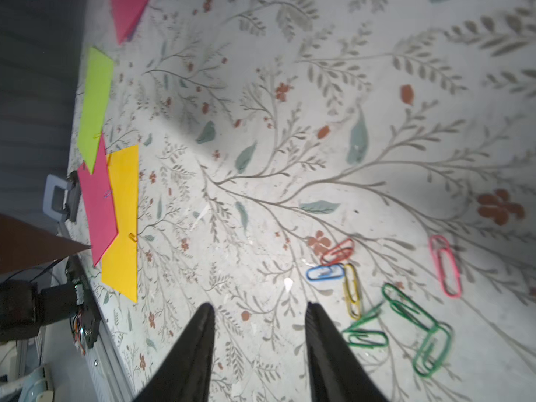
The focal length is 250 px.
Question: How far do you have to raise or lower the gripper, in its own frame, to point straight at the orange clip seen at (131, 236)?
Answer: It's 141 millimeters down.

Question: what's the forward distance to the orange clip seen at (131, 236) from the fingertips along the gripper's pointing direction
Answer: Approx. 217 millimeters.

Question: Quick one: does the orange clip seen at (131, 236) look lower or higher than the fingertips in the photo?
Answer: The orange clip seen at (131, 236) is higher in the photo.

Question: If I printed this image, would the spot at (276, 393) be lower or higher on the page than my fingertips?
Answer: In the image, the spot at (276, 393) appears lower than the fingertips.

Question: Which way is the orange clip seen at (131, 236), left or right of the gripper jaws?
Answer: Left, I think.

